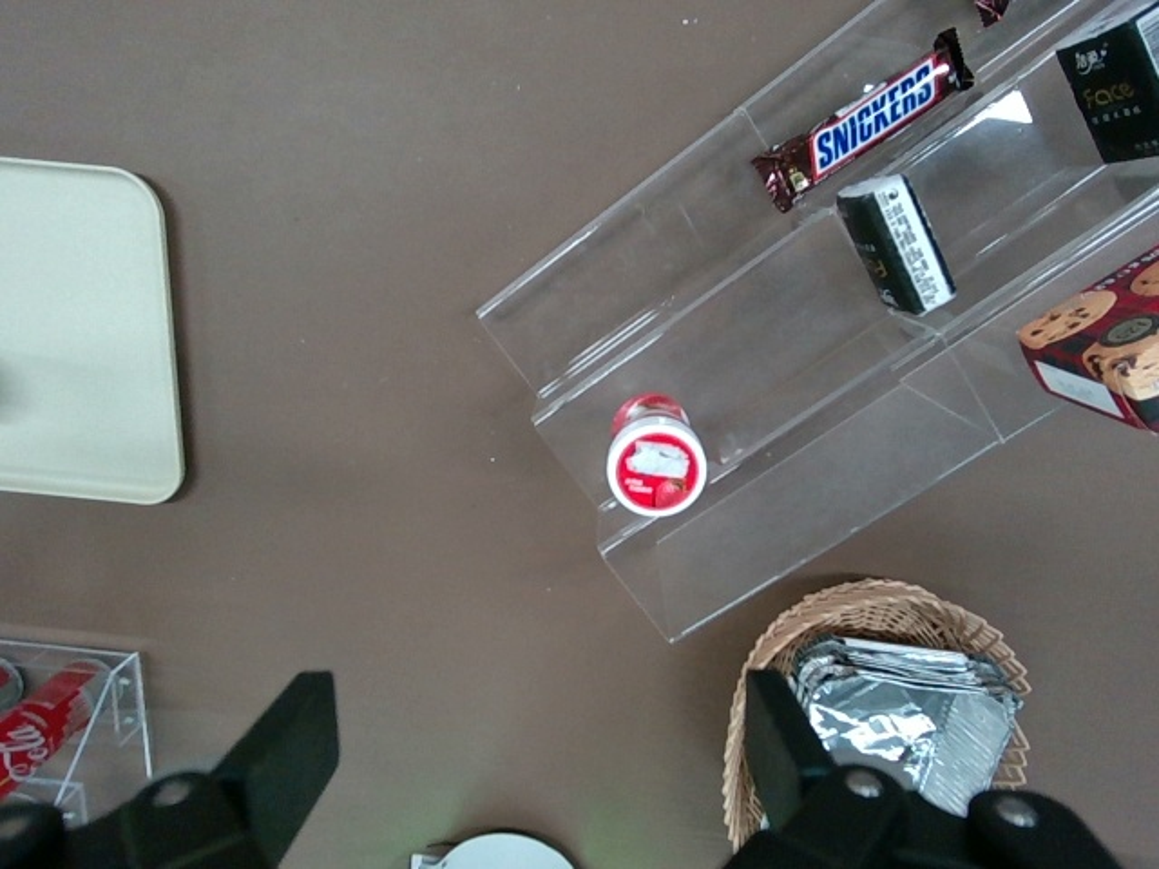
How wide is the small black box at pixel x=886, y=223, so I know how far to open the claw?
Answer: Just about 41 mm.
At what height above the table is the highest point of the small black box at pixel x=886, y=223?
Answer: It reaches 144 mm.
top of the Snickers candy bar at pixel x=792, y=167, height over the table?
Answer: It reaches 52 mm.
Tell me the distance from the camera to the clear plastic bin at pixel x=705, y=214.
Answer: The clear plastic bin at pixel x=705, y=214 sits about 506 mm away.
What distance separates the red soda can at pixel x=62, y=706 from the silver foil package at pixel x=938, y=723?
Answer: About 716 mm.
